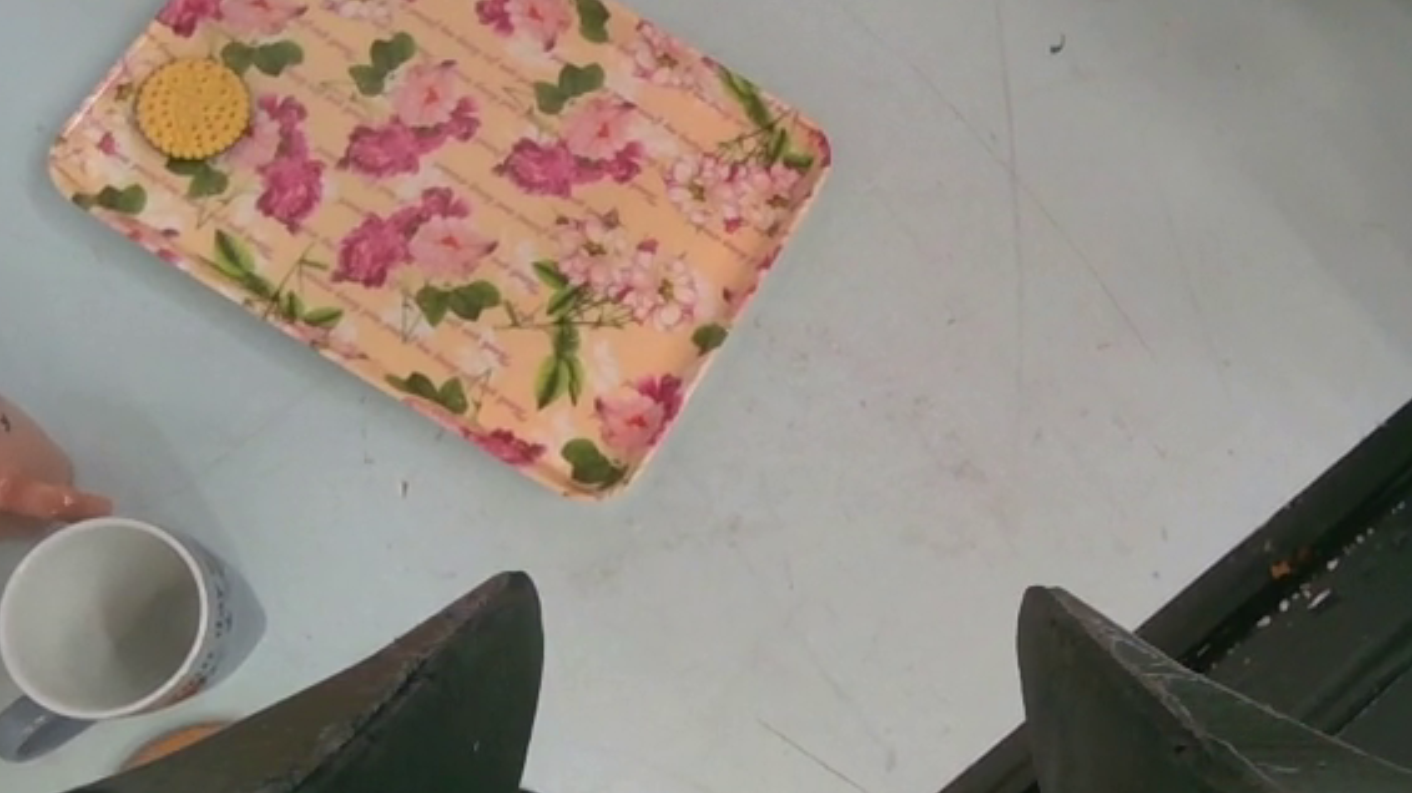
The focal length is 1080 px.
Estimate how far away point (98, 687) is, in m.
0.385
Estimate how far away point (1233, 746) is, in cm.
8.7
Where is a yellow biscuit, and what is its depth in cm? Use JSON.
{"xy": [193, 96], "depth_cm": 48.3}
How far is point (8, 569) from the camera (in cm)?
44.3
